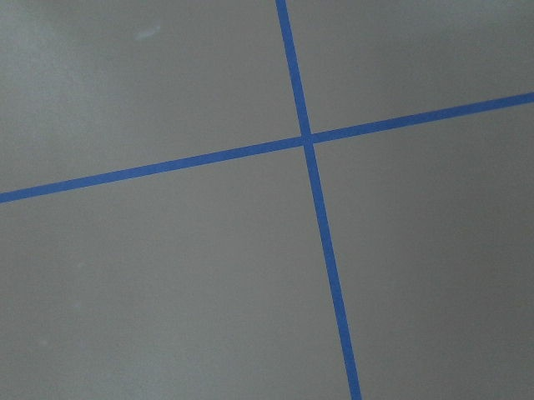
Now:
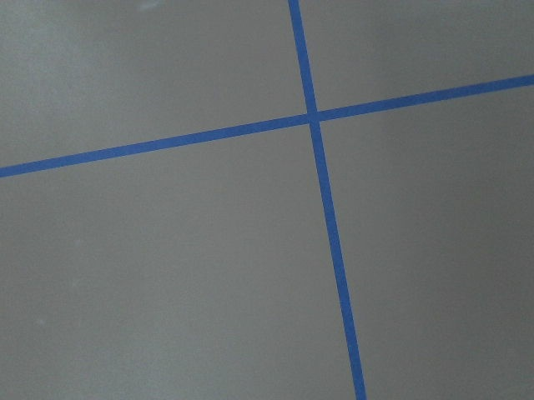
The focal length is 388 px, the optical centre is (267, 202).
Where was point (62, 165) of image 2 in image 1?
[63, 189]
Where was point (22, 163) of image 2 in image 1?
[25, 188]
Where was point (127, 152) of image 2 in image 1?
[126, 176]
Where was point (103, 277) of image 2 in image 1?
[104, 298]
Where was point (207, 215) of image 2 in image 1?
[205, 236]
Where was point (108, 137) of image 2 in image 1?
[108, 161]
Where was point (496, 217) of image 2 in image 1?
[489, 235]
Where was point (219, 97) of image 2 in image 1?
[215, 122]
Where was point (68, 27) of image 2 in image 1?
[68, 55]
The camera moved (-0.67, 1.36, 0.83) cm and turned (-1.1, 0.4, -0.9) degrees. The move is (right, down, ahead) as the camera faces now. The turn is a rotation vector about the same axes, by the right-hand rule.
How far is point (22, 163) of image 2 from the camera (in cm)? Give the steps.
Same point in image 1: (25, 188)
Lens distortion: small
Corrected for the turn = (25, 188) rotated by (1.1, -0.4, 0.9) degrees = (21, 177)
Shift in y = 177 − 163 = 14 px
Pixels from centre = 177 − 202 = -25 px
Depth = (focal length × move down − pixels from centre × move ahead) ÷ shift = (388 × 1.36 − (-25) × 0.83) ÷ 14 = (527.68 − (-20.75)) ÷ 14 = 548.43 ÷ 14 = 39.2 cm
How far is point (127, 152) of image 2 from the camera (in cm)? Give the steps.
Same point in image 1: (126, 176)
Lens distortion: small
Corrected for the turn = (126, 176) rotated by (1.1, -0.4, 0.9) degrees = (123, 166)
Shift in y = 166 − 152 = 14 px
Pixels from centre = 166 − 202 = -36 px
Depth = (focal length × move down − pixels from centre × move ahead) ÷ shift = (388 × 1.36 − (-36) × 0.83) ÷ 14 = (527.68 − (-29.88)) ÷ 14 = 557.56 ÷ 14 = 39.8 cm
